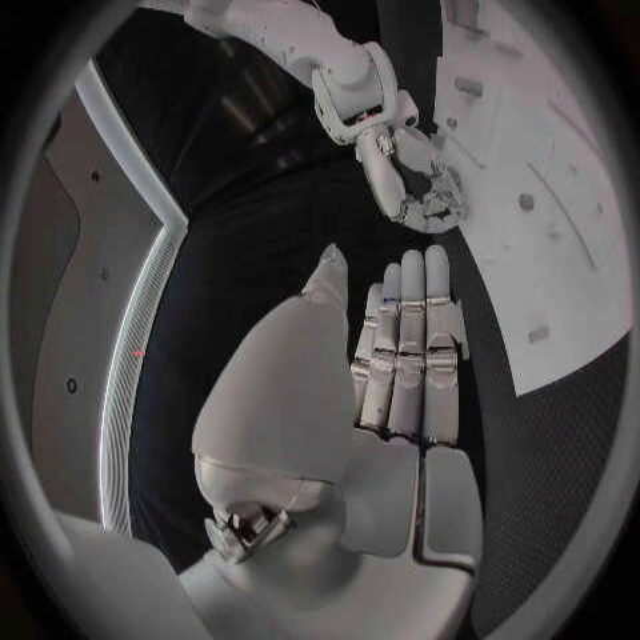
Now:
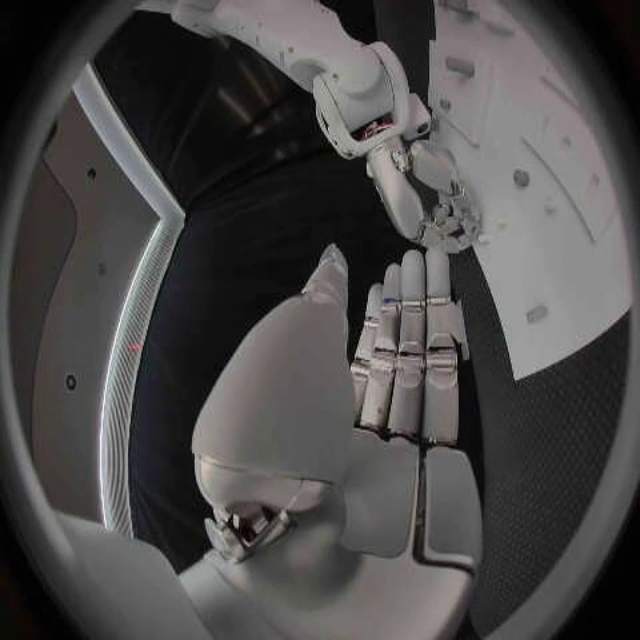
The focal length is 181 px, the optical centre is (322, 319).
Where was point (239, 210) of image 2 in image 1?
[241, 218]
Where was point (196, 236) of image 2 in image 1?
[199, 243]
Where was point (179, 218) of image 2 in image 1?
[182, 224]
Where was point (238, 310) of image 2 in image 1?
[240, 318]
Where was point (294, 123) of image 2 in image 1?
[296, 132]
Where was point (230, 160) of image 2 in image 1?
[232, 168]
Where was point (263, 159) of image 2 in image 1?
[265, 168]
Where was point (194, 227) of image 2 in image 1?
[196, 234]
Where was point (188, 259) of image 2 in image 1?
[191, 266]
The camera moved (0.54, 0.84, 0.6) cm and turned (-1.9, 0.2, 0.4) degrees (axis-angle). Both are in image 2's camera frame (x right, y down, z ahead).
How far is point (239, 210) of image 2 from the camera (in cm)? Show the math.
Same point in image 1: (241, 218)
Lens distortion: too large to triangulate
Estimated depth ≈ 122.5 cm
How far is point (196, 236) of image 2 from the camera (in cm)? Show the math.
Same point in image 1: (199, 243)
Lens distortion: too large to triangulate
Estimated depth ≈ 124.6 cm
